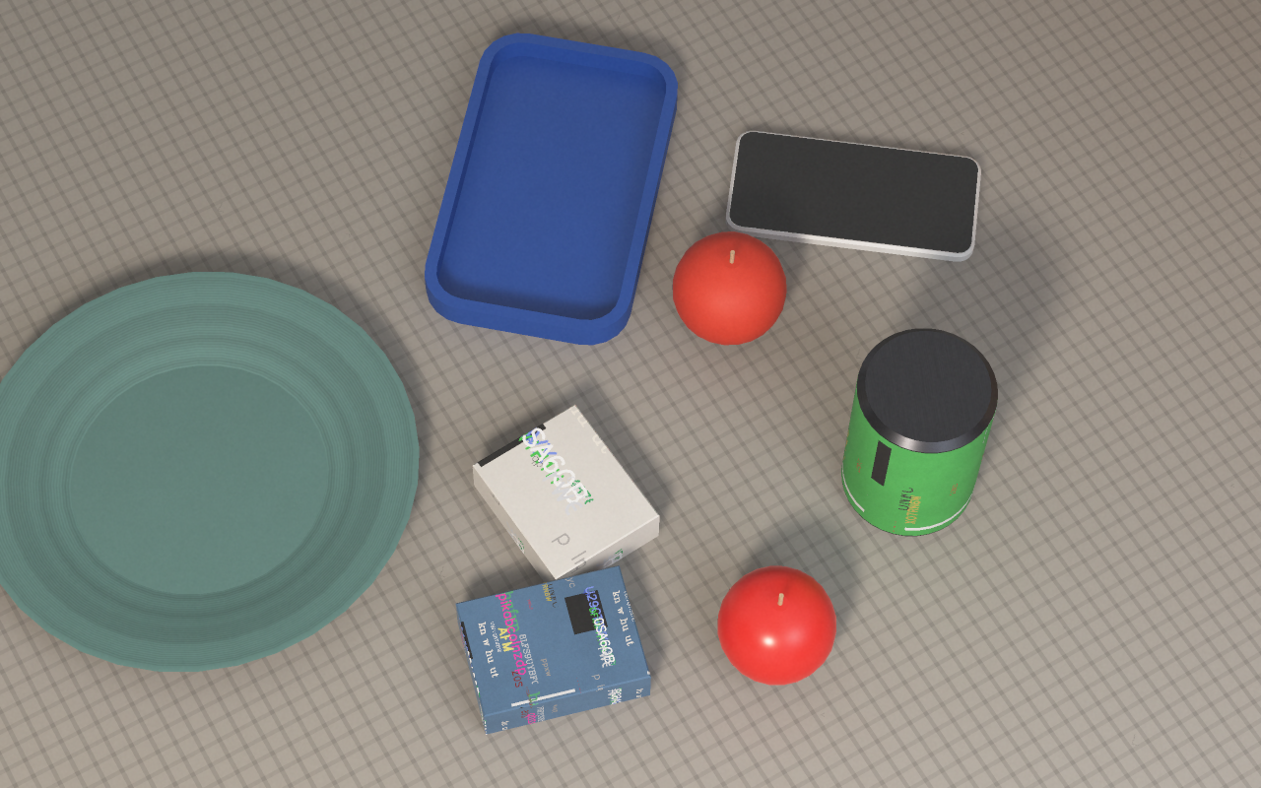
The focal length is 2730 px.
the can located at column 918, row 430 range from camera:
1.41 metres.
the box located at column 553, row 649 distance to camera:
1.44 metres.
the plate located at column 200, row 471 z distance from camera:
1.52 metres.
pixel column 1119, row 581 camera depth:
1.50 metres.
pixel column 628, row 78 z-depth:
1.65 metres.
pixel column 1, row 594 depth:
1.49 metres.
